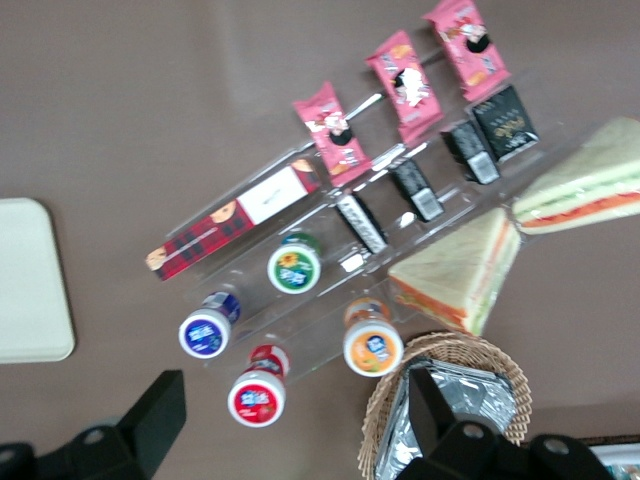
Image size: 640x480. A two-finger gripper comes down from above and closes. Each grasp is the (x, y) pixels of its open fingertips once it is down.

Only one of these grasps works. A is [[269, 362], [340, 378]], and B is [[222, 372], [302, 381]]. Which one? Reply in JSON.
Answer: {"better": "B", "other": "finger_hits_object"}

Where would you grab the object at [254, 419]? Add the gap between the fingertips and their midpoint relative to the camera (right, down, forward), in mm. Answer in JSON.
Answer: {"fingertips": [[226, 376], [295, 397]], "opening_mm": 76, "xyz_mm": [-68, 157, 412]}

